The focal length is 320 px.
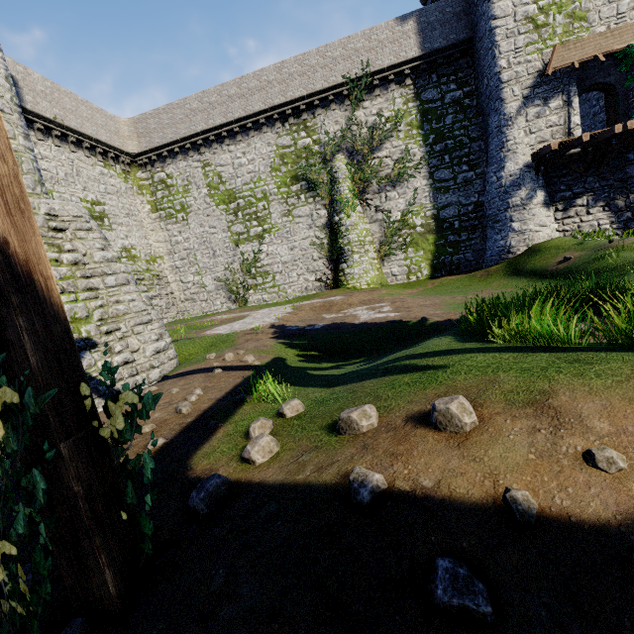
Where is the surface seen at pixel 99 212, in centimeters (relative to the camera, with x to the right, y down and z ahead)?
(-1437, -691, 2095)

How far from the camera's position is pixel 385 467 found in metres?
2.06

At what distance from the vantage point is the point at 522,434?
6.36 feet

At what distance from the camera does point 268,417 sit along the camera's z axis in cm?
389

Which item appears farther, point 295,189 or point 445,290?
point 295,189

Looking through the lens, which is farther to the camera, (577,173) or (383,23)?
(383,23)

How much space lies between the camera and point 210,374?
6.90 meters

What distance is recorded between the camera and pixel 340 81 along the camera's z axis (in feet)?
68.2

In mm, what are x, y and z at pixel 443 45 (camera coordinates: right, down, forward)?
(7738, -16660, 19422)

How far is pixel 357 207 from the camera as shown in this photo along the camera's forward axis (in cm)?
2189

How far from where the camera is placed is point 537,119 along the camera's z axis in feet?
56.1

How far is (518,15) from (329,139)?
37.7ft

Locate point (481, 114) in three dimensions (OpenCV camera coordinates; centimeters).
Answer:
(1038, -1275, 1995)

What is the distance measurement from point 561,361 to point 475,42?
24441 millimetres

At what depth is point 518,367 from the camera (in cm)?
276

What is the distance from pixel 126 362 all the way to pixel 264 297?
16.1 m

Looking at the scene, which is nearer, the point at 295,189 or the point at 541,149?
the point at 541,149

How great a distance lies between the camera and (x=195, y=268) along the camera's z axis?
2556 centimetres

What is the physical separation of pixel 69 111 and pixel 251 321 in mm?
17936

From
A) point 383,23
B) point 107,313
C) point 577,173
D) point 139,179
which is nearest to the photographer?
point 107,313

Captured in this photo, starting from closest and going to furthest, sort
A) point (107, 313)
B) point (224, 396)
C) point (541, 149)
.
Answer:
point (224, 396), point (107, 313), point (541, 149)

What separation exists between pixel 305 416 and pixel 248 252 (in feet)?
73.7

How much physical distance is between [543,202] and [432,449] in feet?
67.8
